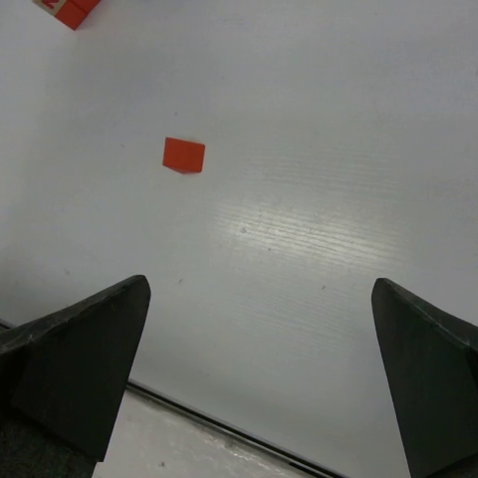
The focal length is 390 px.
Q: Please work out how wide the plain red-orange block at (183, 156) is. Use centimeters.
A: 4
